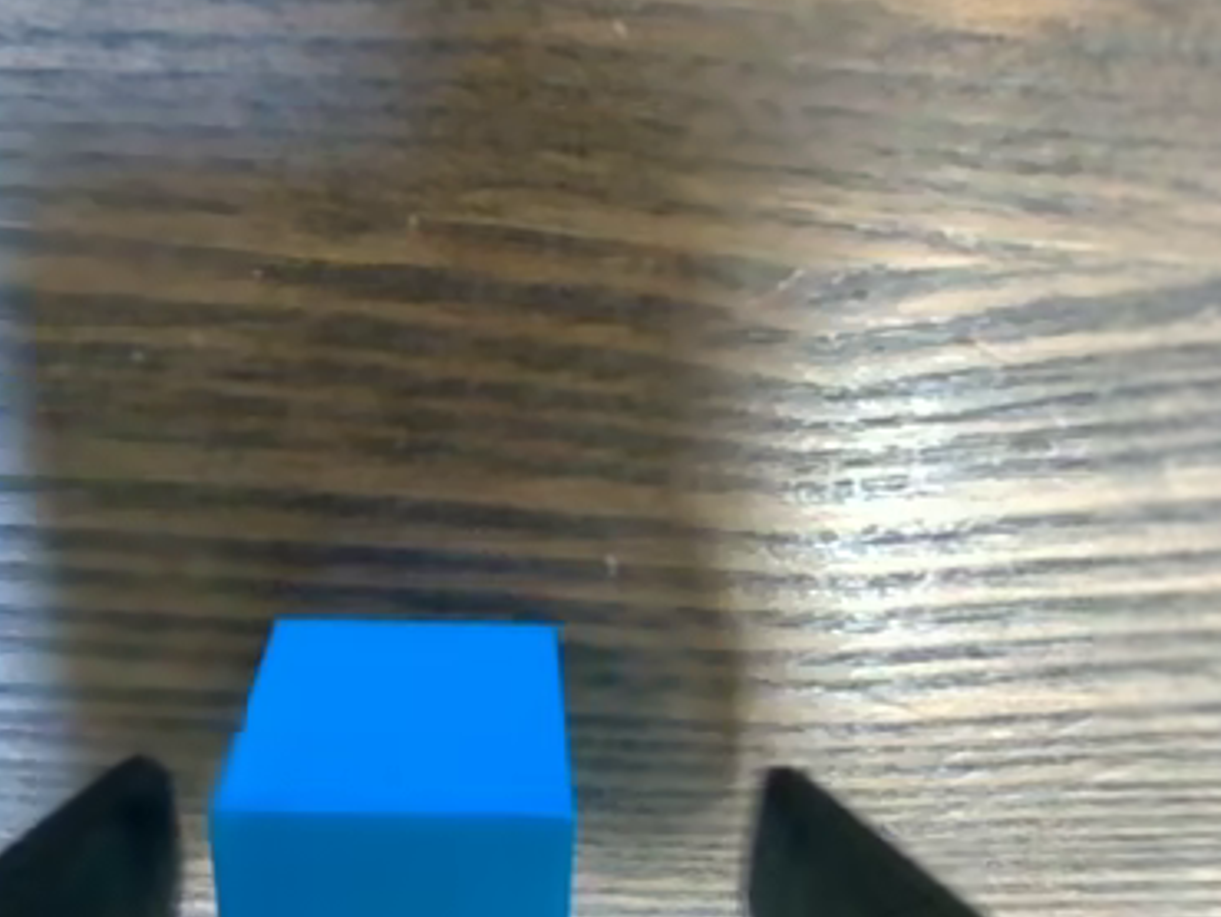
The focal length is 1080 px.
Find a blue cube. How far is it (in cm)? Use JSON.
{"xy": [397, 799], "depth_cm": 7.5}
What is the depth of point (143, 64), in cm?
8.2
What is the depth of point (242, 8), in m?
0.080
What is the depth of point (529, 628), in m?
0.097
